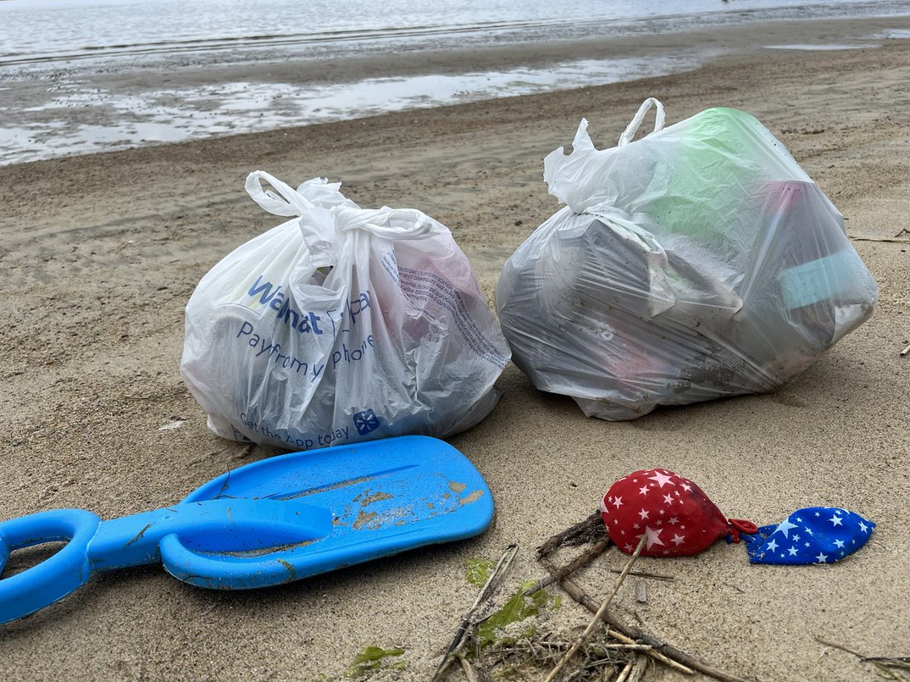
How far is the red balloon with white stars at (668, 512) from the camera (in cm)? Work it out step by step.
Opposite edges: (605, 525), (756, 526)
Physical size ~ 10.0 cm
Size in the image = sqrt((756 - 605)**2 + (526 - 525)**2) = 151 px
Focal length ~ 770 px
Depth = focal length * physical size / size in the image = 770 * 10.0 / 151 = 51.0 cm
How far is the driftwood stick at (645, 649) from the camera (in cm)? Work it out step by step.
Opposite edges: (606, 631), (694, 673)
Physical size ~ 5.5 cm
Size in the image = sqrt((694 - 606)**2 + (673 - 631)**2) = 98 px
Depth = focal length * physical size / size in the image = 770 * 5.5 / 98 = 43.2 cm
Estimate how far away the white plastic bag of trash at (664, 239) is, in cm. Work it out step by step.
Opposite edges: (496, 287), (878, 289)
Physical size ~ 31.9 cm
Size in the image = sqrt((878 - 496)**2 + (289 - 287)**2) = 382 px
Depth = focal length * physical size / size in the image = 770 * 31.9 / 382 = 64.3 cm
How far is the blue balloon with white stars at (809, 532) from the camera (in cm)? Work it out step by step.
Opposite edges: (742, 536), (870, 536)
Physical size ~ 8.3 cm
Size in the image = 870 - 742 = 128 px
Depth = focal length * physical size / size in the image = 770 * 8.3 / 128 = 49.9 cm
